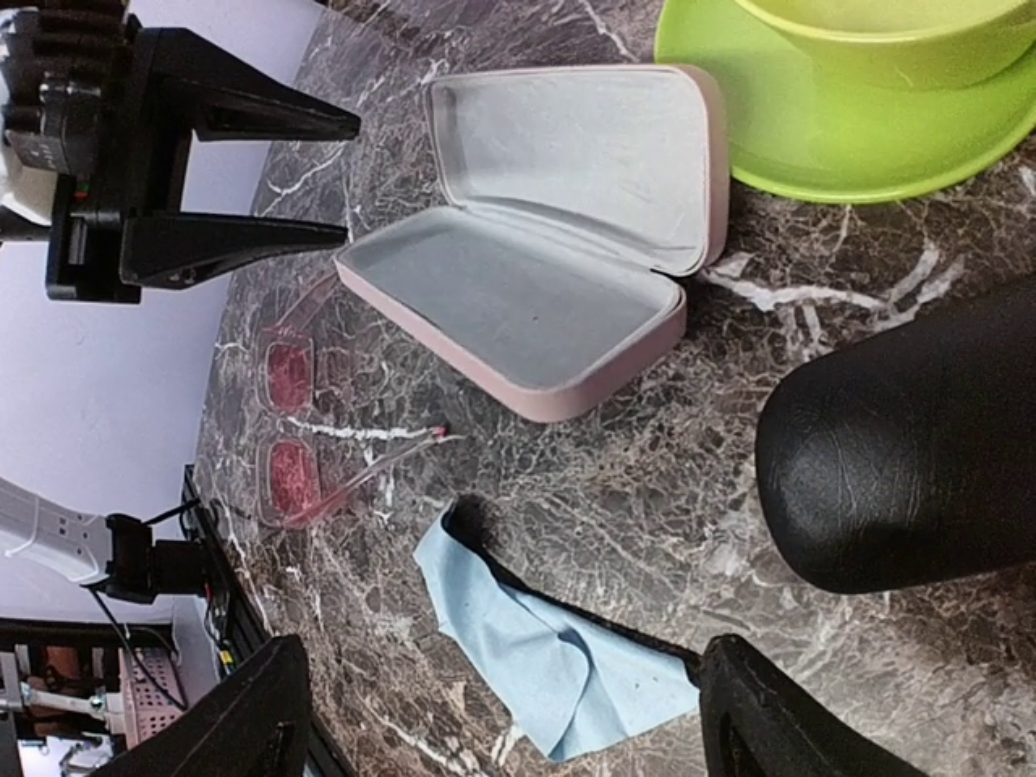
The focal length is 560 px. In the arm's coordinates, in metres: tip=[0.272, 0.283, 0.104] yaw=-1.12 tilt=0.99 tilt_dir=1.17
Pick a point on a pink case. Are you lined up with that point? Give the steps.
Pink case: pixel (585, 177)
Where the gripper would land, going straight down: (719, 602)
Gap right in the image ≈ -0.030 m
Gap up in the image ≈ 0.153 m
Image right, in the arm's axes = (cos(yaw), sin(yaw)) = (cos(-1.12), sin(-1.12)) = (0.436, -0.900)
Image up, in the arm's axes = (-sin(yaw), cos(yaw)) = (0.900, 0.436)
Move = gap right × image right + gap up × image up = -0.030 × (0.436, -0.900) + 0.153 × (0.900, 0.436) = (0.125, 0.094) m
New position = tip + move = (0.272, 0.283) + (0.125, 0.094) = (0.397, 0.377) m
Distance to move = √(0.125² + 0.094²) = 0.156 m
Lined up (within 0.02 m)? 0.156 ≥ 0.02, so no
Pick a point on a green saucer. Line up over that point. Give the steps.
Green saucer: pixel (818, 136)
Where the gripper would land, going straight down: (719, 602)
Gap right in the image ≈ 0.057 m
Gap up in the image ≈ 0.140 m
Image right, in the arm's axes = (cos(yaw), sin(yaw)) = (cos(-1.12), sin(-1.12)) = (0.436, -0.900)
Image up, in the arm's axes = (-sin(yaw), cos(yaw)) = (0.900, 0.436)
Move = gap right × image right + gap up × image up = 0.057 × (0.436, -0.900) + 0.140 × (0.900, 0.436) = (0.151, 0.010) m
New position = tip + move = (0.272, 0.283) + (0.151, 0.010) = (0.423, 0.293) m
Distance to move = √(0.151² + 0.010²) = 0.151 m
Lined up before moving (within 0.02 m)? 0.151 ≥ 0.02, so no
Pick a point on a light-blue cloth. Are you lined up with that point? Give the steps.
Light-blue cloth: pixel (585, 688)
Where the gripper would land, going straight down: (719, 602)
Gap right in the image ≈ -0.052 m
Gap up in the image ≈ -0.036 m
Image right, in the arm's axes = (cos(yaw), sin(yaw)) = (cos(-1.12), sin(-1.12)) = (0.436, -0.900)
Image up, in the arm's axes = (-sin(yaw), cos(yaw)) = (0.900, 0.436)
Move = gap right × image right + gap up × image up = -0.052 × (0.436, -0.900) + (-0.036) × (0.900, 0.436) = (-0.055, 0.031) m
New position = tip + move = (0.272, 0.283) + (-0.055, 0.031) = (0.217, 0.314) m
Distance to move = √((-0.055)² + 0.031²) = 0.063 m
Lined up (within 0.02 m)? 0.063 ≥ 0.02, so no
